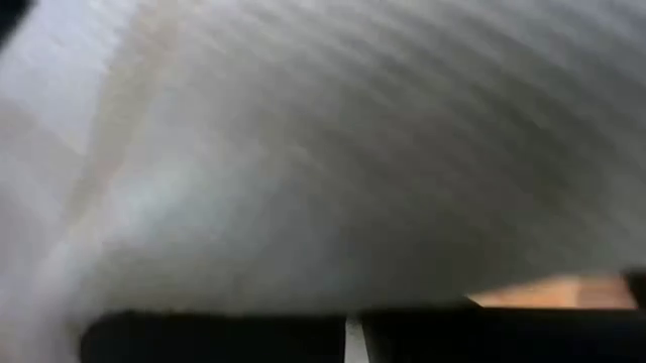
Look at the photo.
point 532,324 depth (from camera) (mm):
36
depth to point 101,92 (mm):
63
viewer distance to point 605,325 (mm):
36
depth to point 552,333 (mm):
36
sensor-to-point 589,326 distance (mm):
36
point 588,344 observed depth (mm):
37
